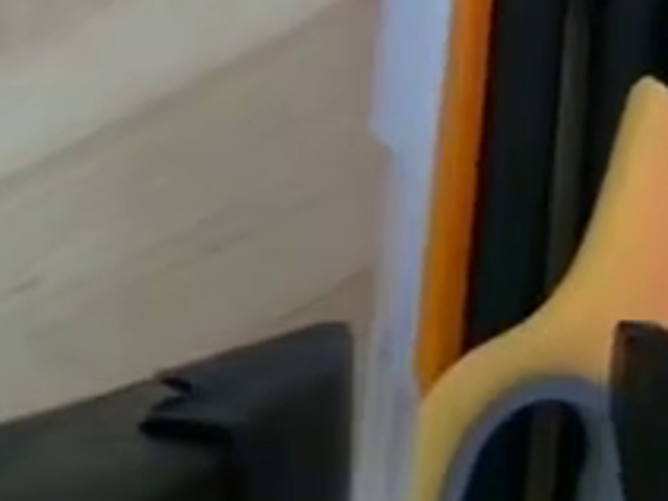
How far is the point at 93,299 from me, looking through this camera (centimetres)? Reply in plain English.

I'd estimate 12.8 cm.

If I'm looking through this camera, how far away is the point at 451,394 (centimetres)? Reply in plain English.

It's 11.7 cm away.

I want to know how far the point at 432,233 is from the camera. (Unit: centimetres) Reply in plain English.

Its depth is about 12.6 cm.

distance camera the point at 159,255
(Unit: centimetres) Reply in plain English.

Somewhere near 12.9 cm.

Looking at this photo, what's the depth of the point at 68,131 (centimetres)? Reply in plain English.

It's about 12.7 cm away.

If you measured straight from the point at 492,312 to the point at 93,299 with a ruler, what would you get (centimetres)? Reply in plain English.

Around 4.9 cm, point to point.

please estimate depth for the point at 492,312
(Unit: centimetres) Reply in plain English.

It's about 12.4 cm away.

distance from camera to the point at 134,286 (centimetres)? Reply in plain English.

The depth is 12.8 cm.

